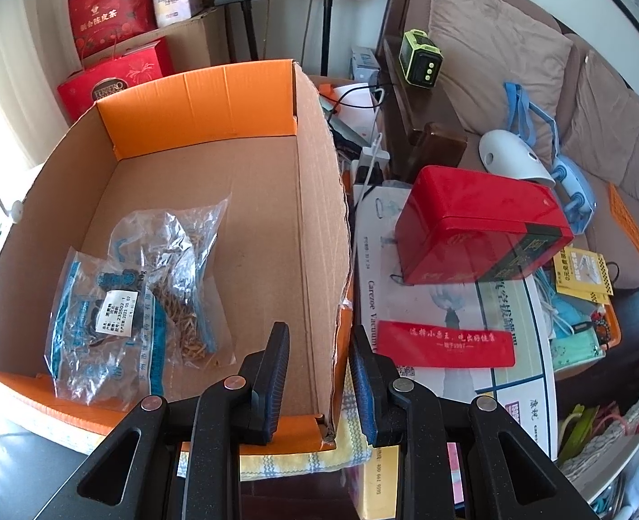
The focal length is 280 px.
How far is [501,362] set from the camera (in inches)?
9.91

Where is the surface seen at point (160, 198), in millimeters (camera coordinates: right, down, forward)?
(-157, -61, 239)

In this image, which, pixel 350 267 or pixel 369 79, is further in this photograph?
pixel 369 79

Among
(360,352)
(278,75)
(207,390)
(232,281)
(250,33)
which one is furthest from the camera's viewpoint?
(250,33)

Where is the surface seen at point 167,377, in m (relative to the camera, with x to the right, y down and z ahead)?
(-0.098, 0.076, 0.149)

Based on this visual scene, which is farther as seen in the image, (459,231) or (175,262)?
(459,231)

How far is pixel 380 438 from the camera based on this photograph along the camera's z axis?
0.210 feet

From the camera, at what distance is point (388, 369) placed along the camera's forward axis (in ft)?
0.285

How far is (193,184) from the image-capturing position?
0.248 metres

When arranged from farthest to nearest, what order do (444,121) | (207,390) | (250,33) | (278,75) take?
(250,33) > (444,121) > (278,75) > (207,390)

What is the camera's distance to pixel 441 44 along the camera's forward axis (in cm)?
51.1

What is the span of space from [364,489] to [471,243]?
25.2 centimetres

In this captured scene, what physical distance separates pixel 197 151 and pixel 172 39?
490mm

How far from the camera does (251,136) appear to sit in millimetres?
282

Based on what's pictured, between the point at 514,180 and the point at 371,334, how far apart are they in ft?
0.756

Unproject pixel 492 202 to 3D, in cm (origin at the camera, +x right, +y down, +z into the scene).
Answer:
(16.4, -5.4, 22.3)

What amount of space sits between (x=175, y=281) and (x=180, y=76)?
0.677 feet

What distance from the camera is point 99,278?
14.5 centimetres

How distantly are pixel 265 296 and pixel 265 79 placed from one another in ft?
0.674

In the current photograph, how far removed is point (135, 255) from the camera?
0.553 ft

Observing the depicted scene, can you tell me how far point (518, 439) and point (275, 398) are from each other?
0.241 feet

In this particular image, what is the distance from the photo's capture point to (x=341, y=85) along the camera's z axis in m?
0.646

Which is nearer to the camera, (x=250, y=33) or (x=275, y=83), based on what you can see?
(x=275, y=83)
